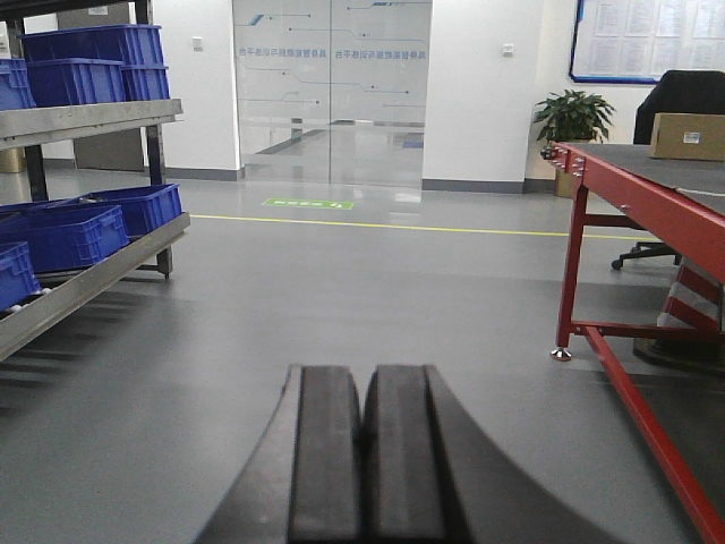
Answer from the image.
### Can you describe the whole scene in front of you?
I'm looking across a wide grey floor in an indoor workspace, with my dark gripper fingers at the bottom of the view. Blue bins sit on metal shelving to the left, and a red-framed table with a cardboard box on it stands to the right. At the back are white walls, glass panels with printed lettering and a leafy green plant.

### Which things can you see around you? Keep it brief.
Blue bins, metal shelves, red-framed table, cardboard box, potted plant, glass panels, wall board

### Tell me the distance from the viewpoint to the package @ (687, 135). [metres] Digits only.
1.90

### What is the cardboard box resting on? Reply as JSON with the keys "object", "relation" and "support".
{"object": "cardboard box", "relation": "on", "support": "red-framed table"}

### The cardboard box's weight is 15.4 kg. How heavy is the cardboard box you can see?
15.4 kg

